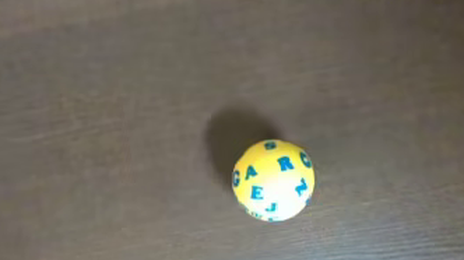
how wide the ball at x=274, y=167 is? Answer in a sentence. For the ball at x=274, y=167, the width is 6.3 cm.
